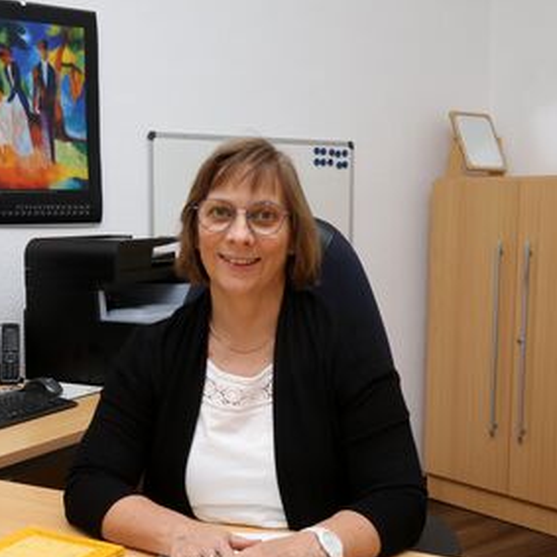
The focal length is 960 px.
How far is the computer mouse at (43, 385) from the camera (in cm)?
252.0
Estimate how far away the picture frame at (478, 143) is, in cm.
417.6
